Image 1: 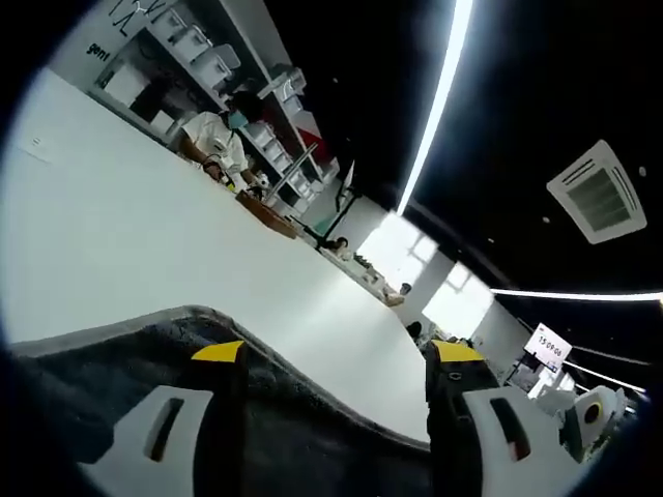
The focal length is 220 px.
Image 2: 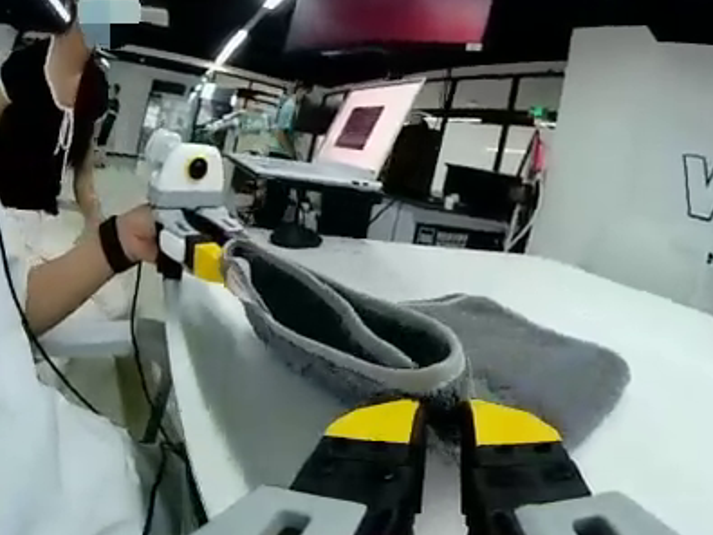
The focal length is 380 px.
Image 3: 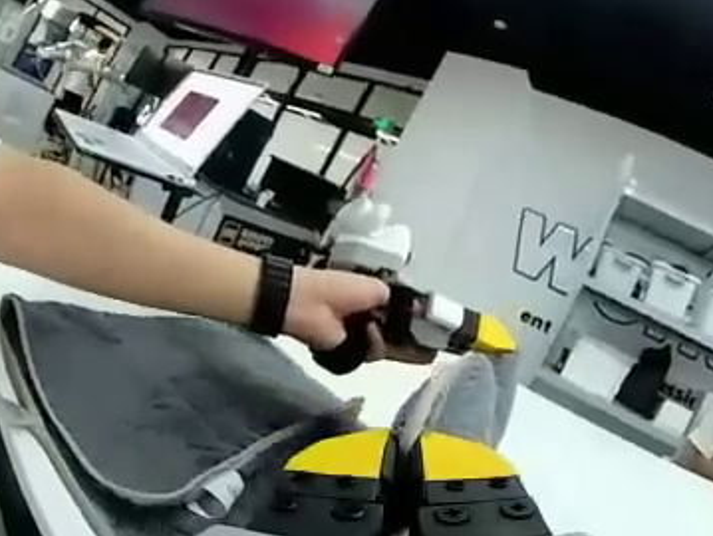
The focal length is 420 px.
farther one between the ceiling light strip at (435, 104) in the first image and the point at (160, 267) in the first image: ceiling light strip at (435, 104) in the first image
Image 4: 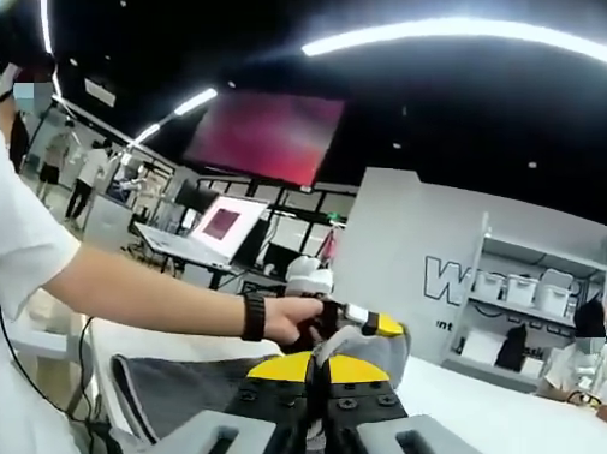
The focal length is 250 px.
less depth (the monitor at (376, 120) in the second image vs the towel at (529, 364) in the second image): towel
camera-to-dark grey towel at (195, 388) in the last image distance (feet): 0.8
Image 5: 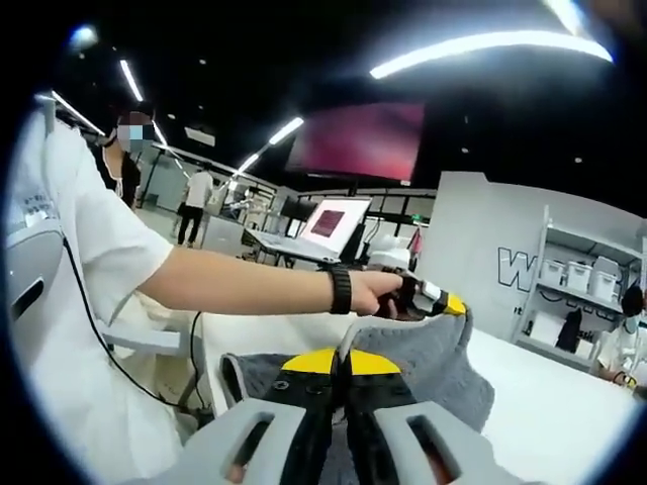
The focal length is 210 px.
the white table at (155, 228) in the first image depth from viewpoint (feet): 0.6
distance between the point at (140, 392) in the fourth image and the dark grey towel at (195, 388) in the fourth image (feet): 0.2
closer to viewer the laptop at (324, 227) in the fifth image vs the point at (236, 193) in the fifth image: laptop at (324, 227) in the fifth image
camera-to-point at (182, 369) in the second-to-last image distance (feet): 0.8
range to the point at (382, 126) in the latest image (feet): 2.2
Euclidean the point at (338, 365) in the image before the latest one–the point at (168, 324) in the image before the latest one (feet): 0.8
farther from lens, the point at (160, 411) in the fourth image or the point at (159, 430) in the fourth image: point at (160, 411) in the fourth image
